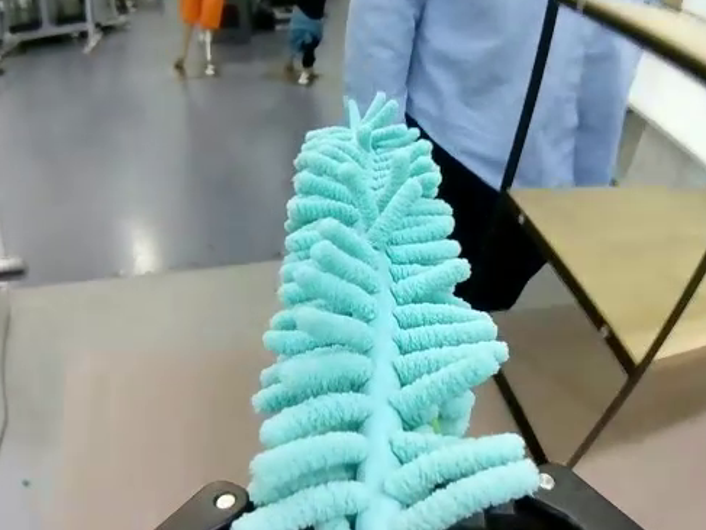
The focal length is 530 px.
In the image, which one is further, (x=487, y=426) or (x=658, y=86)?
(x=658, y=86)

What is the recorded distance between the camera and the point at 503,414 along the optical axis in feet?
1.468

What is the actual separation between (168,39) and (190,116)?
1584 mm

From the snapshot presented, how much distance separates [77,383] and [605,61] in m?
0.720

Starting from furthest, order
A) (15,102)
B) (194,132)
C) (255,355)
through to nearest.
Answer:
(15,102)
(194,132)
(255,355)

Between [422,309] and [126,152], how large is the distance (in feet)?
8.785

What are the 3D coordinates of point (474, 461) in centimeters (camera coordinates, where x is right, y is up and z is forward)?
(2.3, -3.6, 9.1)

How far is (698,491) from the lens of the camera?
0.382 m

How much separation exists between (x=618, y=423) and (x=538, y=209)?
223 millimetres

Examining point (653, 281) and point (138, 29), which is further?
point (138, 29)

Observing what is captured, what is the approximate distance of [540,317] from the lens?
546 mm

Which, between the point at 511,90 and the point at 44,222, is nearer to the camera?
the point at 511,90

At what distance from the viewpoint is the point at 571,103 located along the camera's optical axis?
648 millimetres

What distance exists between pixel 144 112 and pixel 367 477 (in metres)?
3.142

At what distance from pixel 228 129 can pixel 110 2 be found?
8.276 feet

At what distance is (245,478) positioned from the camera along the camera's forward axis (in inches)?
14.99

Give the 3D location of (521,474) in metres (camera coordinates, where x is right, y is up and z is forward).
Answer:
(0.030, -0.037, 0.085)

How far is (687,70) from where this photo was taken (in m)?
0.225

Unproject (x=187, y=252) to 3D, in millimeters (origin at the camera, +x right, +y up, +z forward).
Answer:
(-630, 47, 1939)

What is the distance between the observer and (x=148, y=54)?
3601 mm

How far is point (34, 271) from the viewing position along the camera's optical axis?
1777 mm

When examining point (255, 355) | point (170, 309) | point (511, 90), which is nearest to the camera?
point (255, 355)

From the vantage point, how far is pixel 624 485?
390 millimetres
